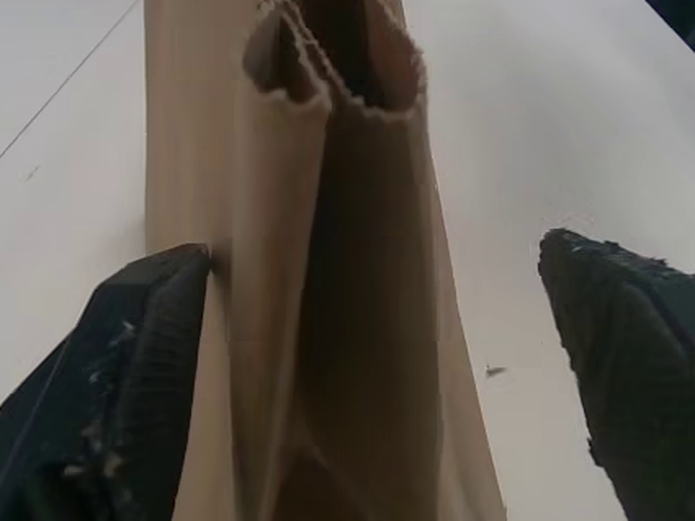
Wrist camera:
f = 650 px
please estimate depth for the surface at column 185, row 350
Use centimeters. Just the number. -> 8.0
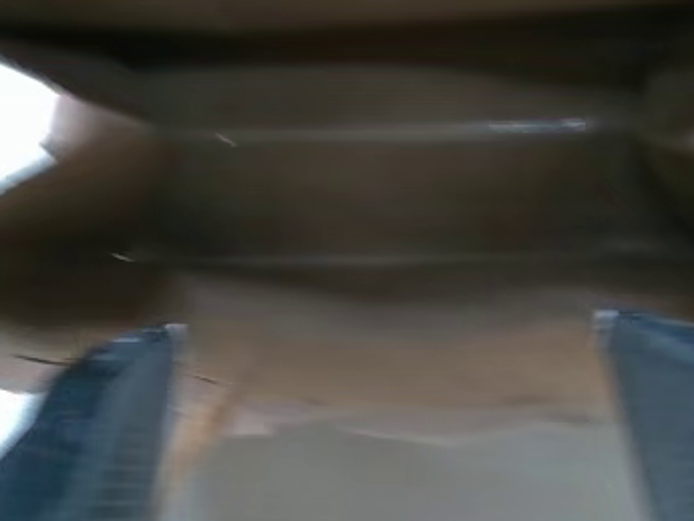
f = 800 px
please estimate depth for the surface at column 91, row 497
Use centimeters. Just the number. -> 6.7
